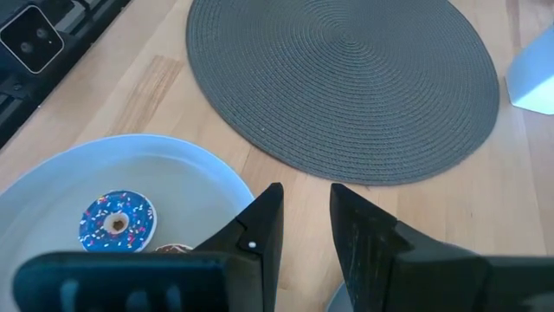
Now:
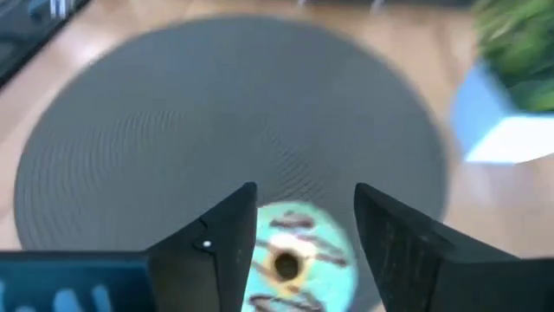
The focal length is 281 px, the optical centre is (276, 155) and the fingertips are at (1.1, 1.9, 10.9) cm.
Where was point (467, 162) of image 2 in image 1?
[514, 107]
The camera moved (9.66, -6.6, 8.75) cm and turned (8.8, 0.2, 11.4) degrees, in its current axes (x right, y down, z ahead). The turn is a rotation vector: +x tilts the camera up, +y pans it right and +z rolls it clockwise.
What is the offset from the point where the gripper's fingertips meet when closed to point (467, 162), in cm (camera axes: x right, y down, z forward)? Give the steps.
In image 1: (514, 107)
Lens distortion: small
Without the rotation = (514, 107) rotated by (-8.8, -0.2, -11.4) degrees = (497, 106)
Disparity in y = 106 − 162 = -56 px
Pixels from centre = 106 − 155 = -49 px
Depth = (focal length × move down − pixels from centre × move ahead) ÷ disparity = (281 × (-6.6) − (-49) × 8.75) ÷ (-56) = (-1854.6 − (-428.75)) ÷ (-56) = -1425.85 ÷ (-56) = 25.5 cm
Right of the camera = (x − centre x) × depth ÷ focal length = (467 − 276) × 25.5 ÷ 281 = 17.3 cm
Down from the camera = (y − centre y) × depth ÷ focal length = (162 − 155) × 25.5 ÷ 281 = 0.6 cm
From the fingertips = (right, down, depth) − fingertips = (17.3, 0.6, 25.5) − (1.1, 1.9, 10.9) = (16.2, -1.3, 14.6) cm
Between the fingers? no
